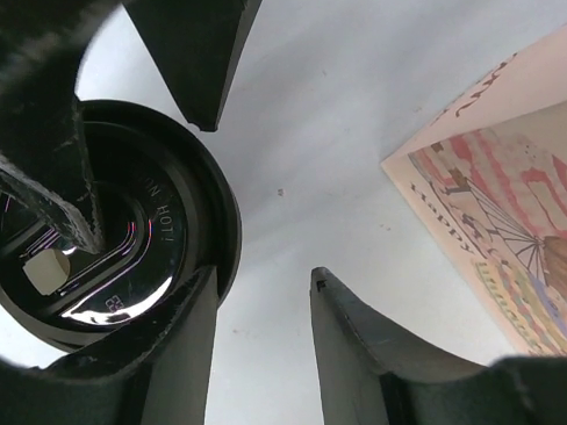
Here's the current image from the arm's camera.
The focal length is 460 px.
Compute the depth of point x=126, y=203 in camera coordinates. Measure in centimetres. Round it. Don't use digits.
fourteen centimetres
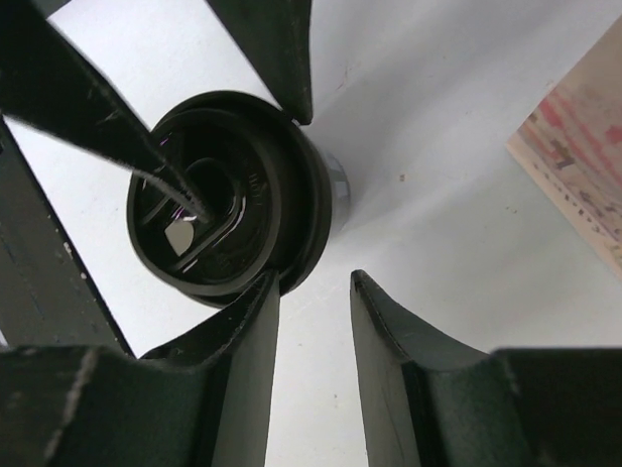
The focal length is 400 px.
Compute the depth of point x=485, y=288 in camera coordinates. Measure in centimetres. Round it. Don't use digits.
twenty-one centimetres
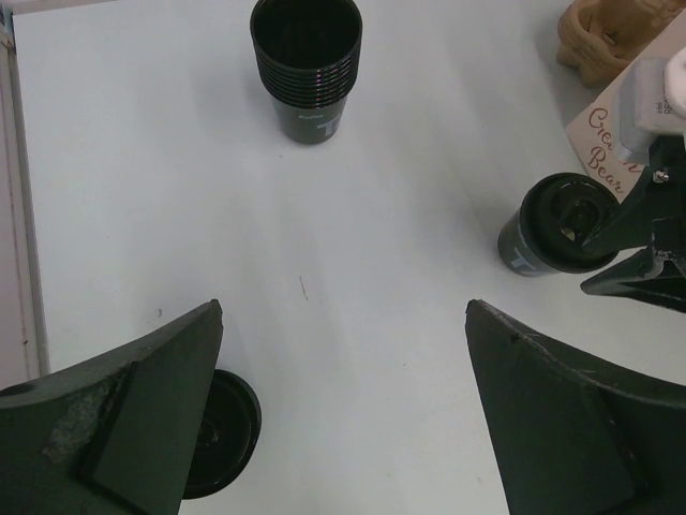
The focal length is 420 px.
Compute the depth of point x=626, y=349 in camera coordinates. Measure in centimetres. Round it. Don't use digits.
forty-three centimetres
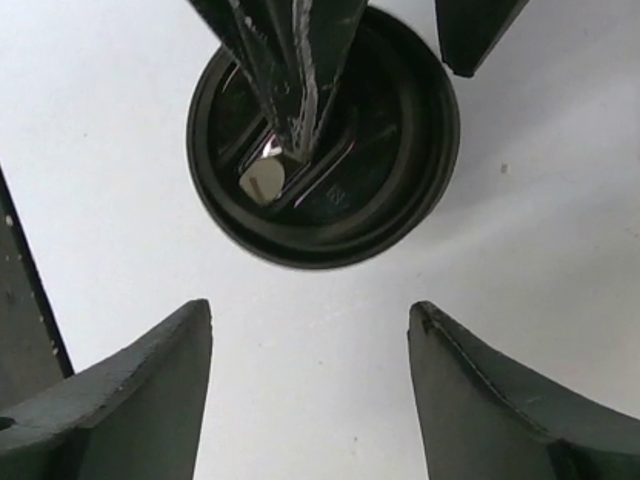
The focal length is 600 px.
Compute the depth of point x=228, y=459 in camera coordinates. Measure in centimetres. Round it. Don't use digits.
thirty centimetres
